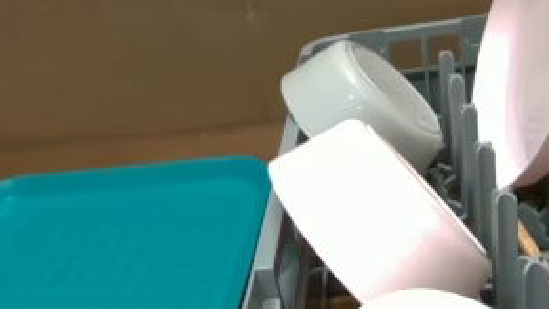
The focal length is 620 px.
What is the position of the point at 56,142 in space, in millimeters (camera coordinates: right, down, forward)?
(-253, -15, 719)

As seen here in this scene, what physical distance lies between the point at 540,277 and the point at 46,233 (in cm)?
41.2

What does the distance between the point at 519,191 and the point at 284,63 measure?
0.291m

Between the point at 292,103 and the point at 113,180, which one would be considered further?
the point at 113,180

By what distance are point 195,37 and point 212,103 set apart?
0.244 ft

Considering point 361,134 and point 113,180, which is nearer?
point 361,134

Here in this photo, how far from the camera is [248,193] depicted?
525mm

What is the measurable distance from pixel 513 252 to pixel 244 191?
0.894ft

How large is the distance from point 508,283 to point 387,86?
14.6 cm

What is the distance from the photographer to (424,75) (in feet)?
1.790

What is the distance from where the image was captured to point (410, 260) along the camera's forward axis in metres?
0.247

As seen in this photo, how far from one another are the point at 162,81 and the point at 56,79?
0.404 ft

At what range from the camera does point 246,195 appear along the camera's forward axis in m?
0.522

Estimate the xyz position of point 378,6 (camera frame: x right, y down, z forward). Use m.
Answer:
(0.099, -0.141, 0.586)

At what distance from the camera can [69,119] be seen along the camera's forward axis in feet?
2.303

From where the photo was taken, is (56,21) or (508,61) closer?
(508,61)

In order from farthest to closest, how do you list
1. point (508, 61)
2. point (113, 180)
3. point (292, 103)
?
1. point (113, 180)
2. point (508, 61)
3. point (292, 103)

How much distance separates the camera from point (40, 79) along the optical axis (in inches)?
26.91

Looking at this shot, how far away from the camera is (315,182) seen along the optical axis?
0.870ft

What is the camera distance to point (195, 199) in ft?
1.758

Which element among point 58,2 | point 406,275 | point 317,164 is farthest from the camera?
point 58,2

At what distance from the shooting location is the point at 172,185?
22.23 inches

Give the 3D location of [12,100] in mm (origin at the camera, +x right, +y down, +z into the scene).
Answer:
(-298, -62, 702)
